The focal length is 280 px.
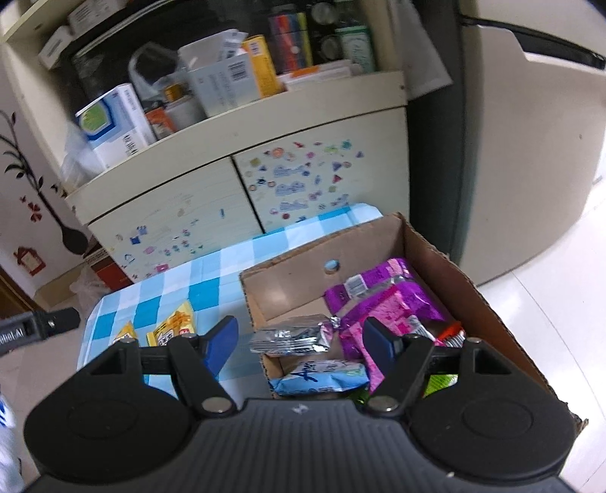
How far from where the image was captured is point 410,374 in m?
0.07

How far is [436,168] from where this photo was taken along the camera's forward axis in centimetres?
46.8

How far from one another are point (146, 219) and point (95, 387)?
15.33 inches

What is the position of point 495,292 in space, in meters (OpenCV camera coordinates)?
(0.474, 0.088, 0.563)

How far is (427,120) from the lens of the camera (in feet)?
1.40

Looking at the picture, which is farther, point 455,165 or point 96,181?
point 455,165

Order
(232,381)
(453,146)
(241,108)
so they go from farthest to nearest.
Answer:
1. (453,146)
2. (241,108)
3. (232,381)

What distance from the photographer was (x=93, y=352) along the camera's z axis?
1.199ft

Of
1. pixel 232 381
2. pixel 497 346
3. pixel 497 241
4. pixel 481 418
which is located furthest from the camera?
pixel 497 241

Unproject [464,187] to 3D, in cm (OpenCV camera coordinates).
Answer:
(27.4, -11.4, 40.4)

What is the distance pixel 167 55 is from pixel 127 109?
121mm

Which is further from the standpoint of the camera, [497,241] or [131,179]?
[497,241]

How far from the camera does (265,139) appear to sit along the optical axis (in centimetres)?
35.4

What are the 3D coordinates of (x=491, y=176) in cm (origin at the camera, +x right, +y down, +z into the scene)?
(29.6, -12.2, 35.2)

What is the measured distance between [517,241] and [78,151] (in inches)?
32.38

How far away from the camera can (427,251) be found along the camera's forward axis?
0.28 m

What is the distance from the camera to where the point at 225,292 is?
0.38 meters

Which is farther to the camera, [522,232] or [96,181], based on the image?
[522,232]

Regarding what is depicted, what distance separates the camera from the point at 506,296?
0.55m

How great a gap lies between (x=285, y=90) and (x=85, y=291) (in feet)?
2.73

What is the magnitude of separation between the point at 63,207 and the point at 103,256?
17.07 inches

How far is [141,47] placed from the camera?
30.6 cm

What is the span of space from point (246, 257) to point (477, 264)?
18.02 inches
